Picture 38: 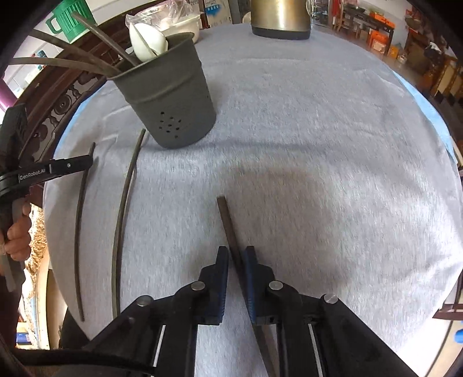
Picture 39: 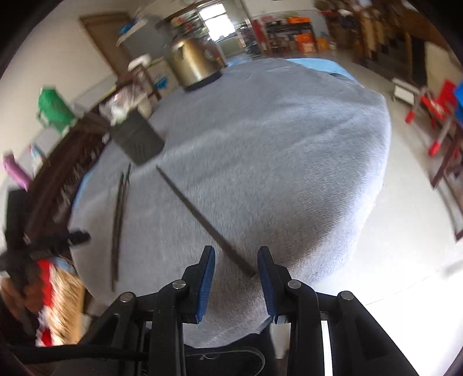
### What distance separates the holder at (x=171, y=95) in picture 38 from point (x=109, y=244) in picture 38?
approximately 16.1 cm

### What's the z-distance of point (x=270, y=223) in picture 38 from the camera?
approximately 14.2 cm

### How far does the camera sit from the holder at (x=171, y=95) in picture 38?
approximately 12.5 cm

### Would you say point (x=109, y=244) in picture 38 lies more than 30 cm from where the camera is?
no

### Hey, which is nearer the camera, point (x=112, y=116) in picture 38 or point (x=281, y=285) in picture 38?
point (x=281, y=285) in picture 38

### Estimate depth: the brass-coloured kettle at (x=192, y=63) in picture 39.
approximately 44.2 cm

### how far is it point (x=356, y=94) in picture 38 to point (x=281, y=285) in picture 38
approximately 28.8 cm

